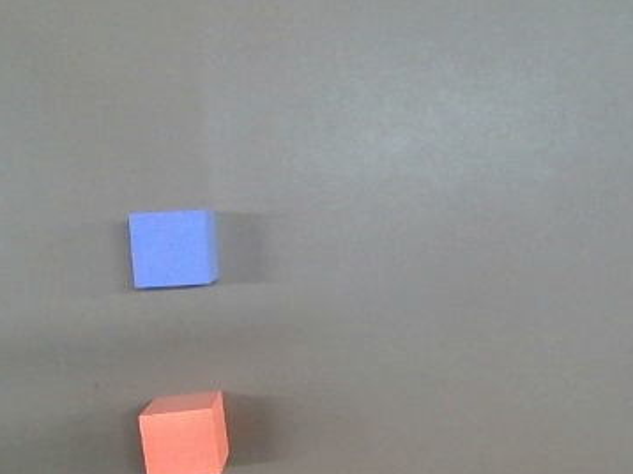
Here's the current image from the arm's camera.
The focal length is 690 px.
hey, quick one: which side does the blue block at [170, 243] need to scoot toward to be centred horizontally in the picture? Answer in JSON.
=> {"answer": "right"}
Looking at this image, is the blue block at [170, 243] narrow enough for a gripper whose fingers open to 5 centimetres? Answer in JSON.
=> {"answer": false}
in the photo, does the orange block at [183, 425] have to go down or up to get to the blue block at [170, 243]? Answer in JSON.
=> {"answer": "up"}
